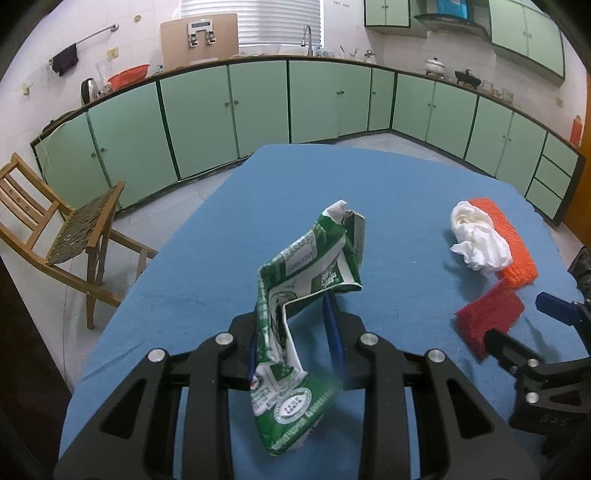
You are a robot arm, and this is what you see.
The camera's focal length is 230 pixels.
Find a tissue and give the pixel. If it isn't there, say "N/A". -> (476,239)
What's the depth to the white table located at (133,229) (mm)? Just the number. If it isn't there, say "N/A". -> N/A
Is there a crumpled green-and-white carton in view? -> yes
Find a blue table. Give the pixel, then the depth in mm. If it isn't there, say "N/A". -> (222,259), 204 millimeters
